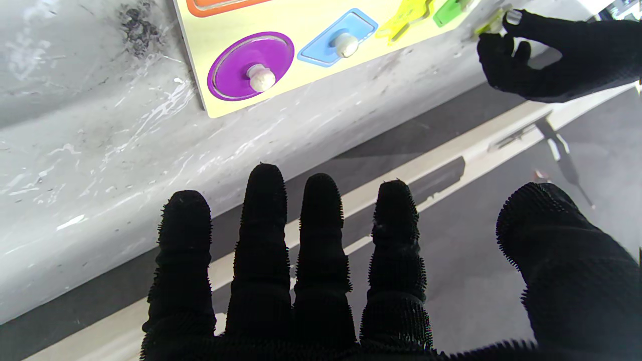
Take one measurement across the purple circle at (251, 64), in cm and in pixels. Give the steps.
Real size ≈ 4.9 cm
Edge pixels: (210, 92), (290, 39)
Apparent size = √((290 − 210)² + (92 − 39)²) = 96 px
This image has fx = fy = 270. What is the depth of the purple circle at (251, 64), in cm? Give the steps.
Depth = focal length × real size / apparent size = 270 × 4.9 / 96 = 13.8 cm
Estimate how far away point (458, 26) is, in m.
0.250
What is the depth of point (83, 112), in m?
0.116
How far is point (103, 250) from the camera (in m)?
0.301
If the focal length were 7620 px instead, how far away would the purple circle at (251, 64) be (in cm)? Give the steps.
Depth = focal length × real size / apparent size = 7620 × 4.9 / 96 = 388.9 cm
